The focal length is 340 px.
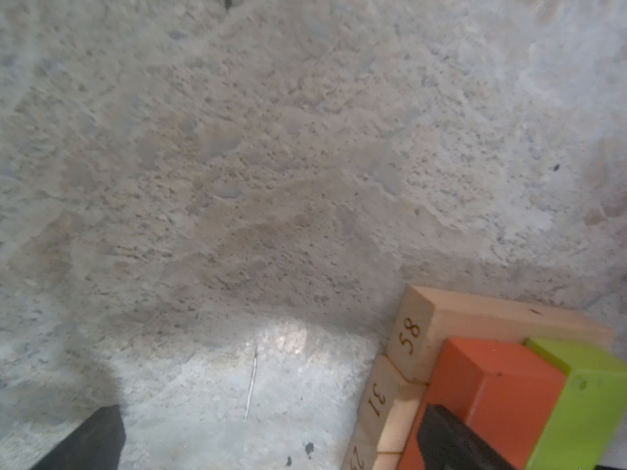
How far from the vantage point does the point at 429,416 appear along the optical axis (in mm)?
99

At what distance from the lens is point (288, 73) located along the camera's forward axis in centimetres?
8.3

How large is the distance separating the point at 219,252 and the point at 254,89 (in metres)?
0.040

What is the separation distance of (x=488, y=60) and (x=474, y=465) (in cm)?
9.5

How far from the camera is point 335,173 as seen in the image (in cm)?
9.4

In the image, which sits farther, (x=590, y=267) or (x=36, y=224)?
(x=590, y=267)

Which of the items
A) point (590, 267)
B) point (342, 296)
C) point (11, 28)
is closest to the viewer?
point (11, 28)

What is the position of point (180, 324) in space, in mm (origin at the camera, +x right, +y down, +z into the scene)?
(-37, 23, 92)

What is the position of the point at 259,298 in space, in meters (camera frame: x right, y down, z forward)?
(-0.016, 0.017, 0.097)

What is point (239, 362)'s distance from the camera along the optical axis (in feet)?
0.333

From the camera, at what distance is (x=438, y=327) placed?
4.02 inches

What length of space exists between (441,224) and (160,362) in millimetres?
92

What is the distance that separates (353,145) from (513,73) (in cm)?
5.1

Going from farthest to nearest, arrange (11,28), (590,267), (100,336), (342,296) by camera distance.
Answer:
(590,267) > (342,296) > (100,336) > (11,28)

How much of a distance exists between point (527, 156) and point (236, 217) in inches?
3.60

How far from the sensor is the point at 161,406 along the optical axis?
98 millimetres

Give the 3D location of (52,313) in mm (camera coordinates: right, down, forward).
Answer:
(-66, 19, 80)

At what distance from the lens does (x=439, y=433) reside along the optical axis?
96 millimetres

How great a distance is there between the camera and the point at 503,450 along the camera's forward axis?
4.02 inches

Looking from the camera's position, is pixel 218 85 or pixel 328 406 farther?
pixel 328 406

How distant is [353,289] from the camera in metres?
0.107

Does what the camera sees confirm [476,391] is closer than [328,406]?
Yes
